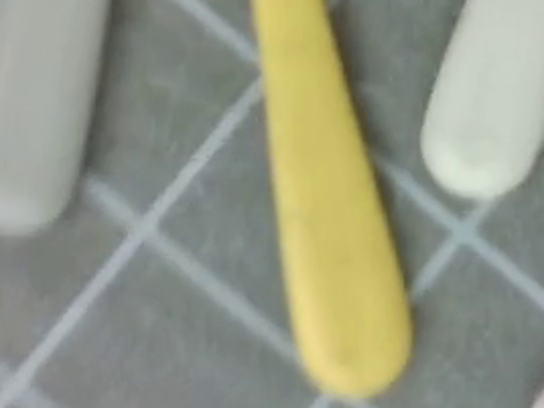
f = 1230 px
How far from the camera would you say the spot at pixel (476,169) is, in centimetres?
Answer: 22.5 cm.
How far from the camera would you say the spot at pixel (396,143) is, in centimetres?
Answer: 23.3 cm.
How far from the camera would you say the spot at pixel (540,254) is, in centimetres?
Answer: 23.1 cm.
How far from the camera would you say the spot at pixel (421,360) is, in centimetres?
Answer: 23.3 cm.
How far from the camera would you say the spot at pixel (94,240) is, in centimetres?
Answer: 23.8 cm.
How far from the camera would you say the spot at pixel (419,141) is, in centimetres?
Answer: 23.3 cm.
